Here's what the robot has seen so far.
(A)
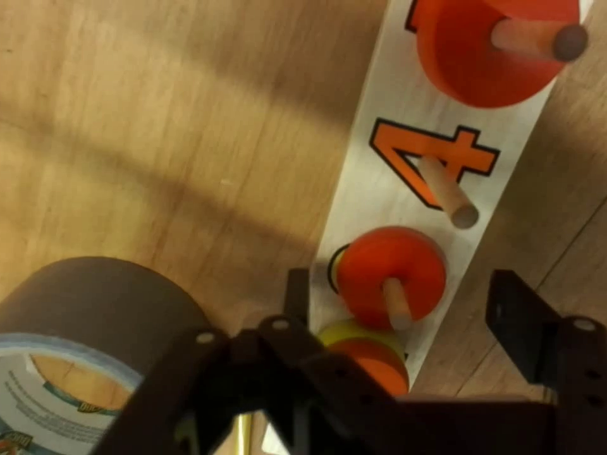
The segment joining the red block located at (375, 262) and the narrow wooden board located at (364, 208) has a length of 2.0 centimetres.
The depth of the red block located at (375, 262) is 17.0 centimetres.
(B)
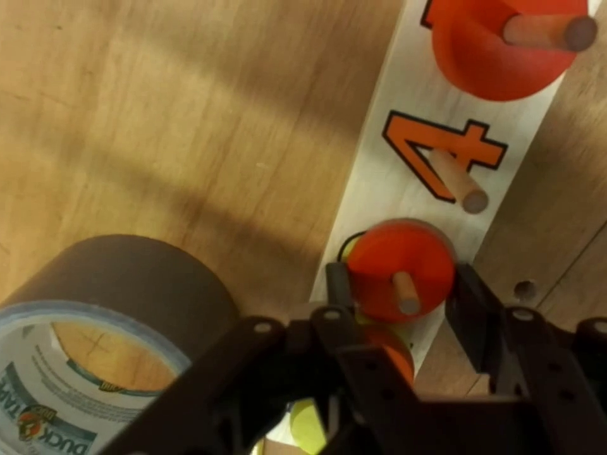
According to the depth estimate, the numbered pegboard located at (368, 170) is 16.9 centimetres from the camera.
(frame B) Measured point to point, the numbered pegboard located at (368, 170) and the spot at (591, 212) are 8.5 centimetres apart.
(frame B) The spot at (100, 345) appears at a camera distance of 21.2 centimetres.
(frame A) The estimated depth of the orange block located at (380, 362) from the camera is 16.7 centimetres.
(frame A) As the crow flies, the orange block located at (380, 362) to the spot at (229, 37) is 12.2 centimetres.
